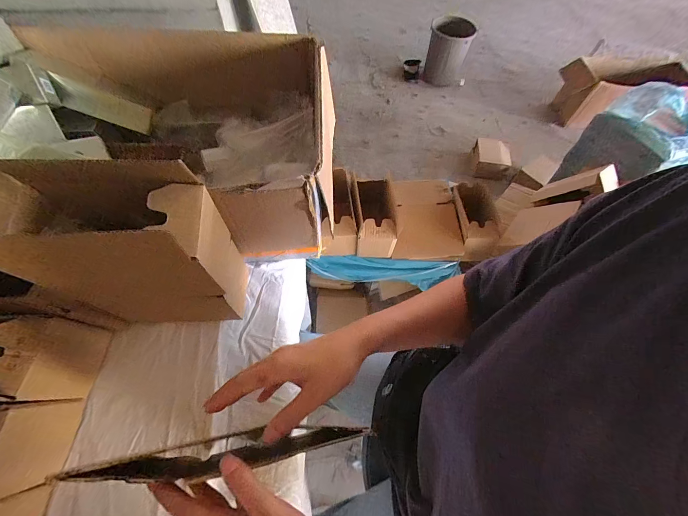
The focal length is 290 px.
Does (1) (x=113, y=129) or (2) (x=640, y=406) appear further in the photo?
(1) (x=113, y=129)

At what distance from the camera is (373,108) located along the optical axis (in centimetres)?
165.6

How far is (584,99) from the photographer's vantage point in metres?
1.609

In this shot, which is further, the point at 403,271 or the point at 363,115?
the point at 363,115

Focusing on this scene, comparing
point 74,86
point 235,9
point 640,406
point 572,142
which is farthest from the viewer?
point 572,142

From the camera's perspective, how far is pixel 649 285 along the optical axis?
16.6 cm

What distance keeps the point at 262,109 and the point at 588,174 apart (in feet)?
2.933

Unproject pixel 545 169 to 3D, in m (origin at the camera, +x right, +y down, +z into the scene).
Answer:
(0.994, -0.439, 1.457)

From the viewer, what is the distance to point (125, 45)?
527mm

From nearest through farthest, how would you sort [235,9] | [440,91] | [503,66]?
[235,9], [440,91], [503,66]

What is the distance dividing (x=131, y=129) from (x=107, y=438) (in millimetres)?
516

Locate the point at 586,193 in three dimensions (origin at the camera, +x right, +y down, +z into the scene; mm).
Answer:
(664, -175, 808)

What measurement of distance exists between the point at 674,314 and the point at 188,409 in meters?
0.517

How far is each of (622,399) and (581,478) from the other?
48 mm

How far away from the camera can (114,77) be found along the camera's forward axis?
556 millimetres

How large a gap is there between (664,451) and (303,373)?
22.9cm

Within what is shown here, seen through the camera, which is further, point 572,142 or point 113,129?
point 572,142

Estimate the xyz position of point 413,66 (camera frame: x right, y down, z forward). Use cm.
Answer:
(44.4, -122.6, 188.9)

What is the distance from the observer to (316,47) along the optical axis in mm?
503

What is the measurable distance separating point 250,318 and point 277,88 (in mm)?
441

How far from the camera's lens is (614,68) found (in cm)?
177.9

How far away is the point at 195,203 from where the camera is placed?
1.020 feet

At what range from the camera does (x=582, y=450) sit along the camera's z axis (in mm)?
164
